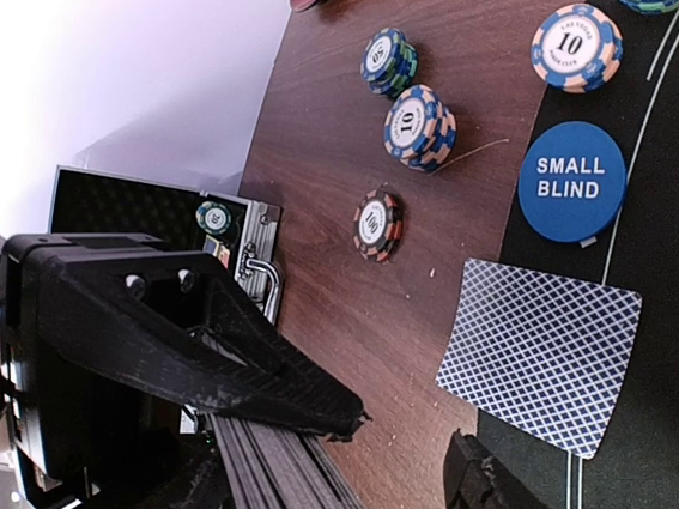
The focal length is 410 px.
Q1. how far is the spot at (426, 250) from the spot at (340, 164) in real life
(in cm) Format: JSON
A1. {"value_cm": 11.8}

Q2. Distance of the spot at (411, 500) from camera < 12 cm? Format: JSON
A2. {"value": false}

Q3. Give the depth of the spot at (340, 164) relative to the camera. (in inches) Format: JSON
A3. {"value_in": 11.8}

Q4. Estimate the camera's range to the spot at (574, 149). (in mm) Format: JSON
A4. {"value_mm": 137}

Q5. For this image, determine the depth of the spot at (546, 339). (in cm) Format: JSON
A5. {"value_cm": 14.2}

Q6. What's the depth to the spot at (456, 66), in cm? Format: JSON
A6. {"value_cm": 20.7}

